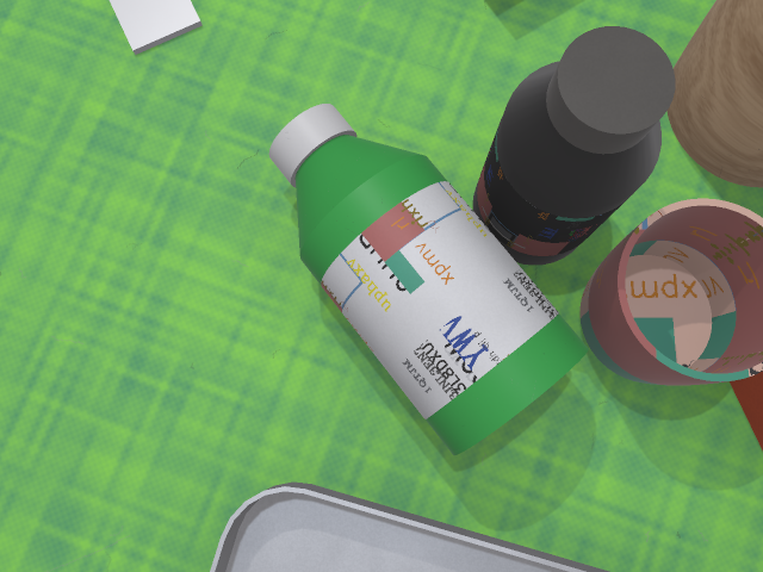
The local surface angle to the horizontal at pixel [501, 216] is 90 degrees.
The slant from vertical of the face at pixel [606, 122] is 90 degrees.
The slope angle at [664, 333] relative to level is 0 degrees.
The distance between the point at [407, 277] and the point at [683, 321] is 0.12 m.
